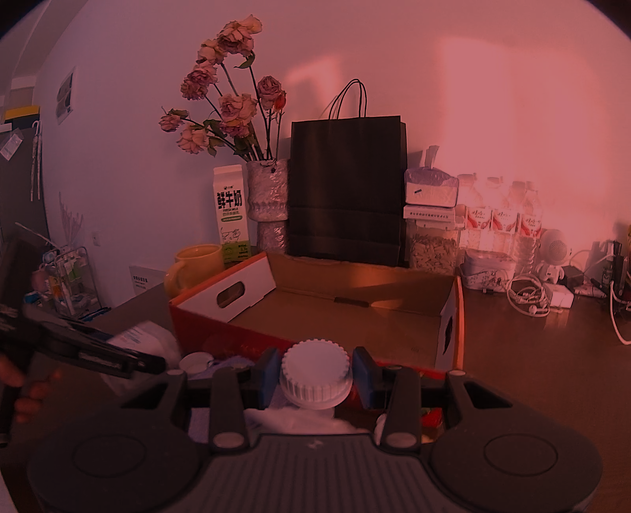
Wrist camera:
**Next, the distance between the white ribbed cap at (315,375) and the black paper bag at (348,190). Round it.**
Between the white ribbed cap at (315,375) and the black paper bag at (348,190), the distance is 52cm.

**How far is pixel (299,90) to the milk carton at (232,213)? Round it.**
A straight line from pixel (299,90) to the milk carton at (232,213) would be 37cm long.

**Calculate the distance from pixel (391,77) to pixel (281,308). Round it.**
Measured point to point, pixel (391,77) and pixel (281,308) are 58cm apart.

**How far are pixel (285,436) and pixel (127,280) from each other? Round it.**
Straight-line distance, pixel (285,436) to pixel (127,280): 156cm.

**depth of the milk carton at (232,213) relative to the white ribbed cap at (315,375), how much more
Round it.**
The difference in camera distance, the milk carton at (232,213) minus the white ribbed cap at (315,375), is 53cm.

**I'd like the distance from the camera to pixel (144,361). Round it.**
Pixel (144,361) lies at roughly 21cm from the camera.

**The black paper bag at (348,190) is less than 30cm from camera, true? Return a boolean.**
False

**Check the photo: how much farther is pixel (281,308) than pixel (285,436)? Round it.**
Compared with pixel (285,436), pixel (281,308) is farther from the lens by 41cm.

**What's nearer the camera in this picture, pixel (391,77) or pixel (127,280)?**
For pixel (391,77) versus pixel (127,280), closer to the camera is pixel (391,77).

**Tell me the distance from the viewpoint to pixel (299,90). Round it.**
From the lens, pixel (299,90) is about 64cm away.

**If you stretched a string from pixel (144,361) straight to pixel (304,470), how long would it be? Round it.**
Pixel (144,361) and pixel (304,470) sit about 22cm from each other.

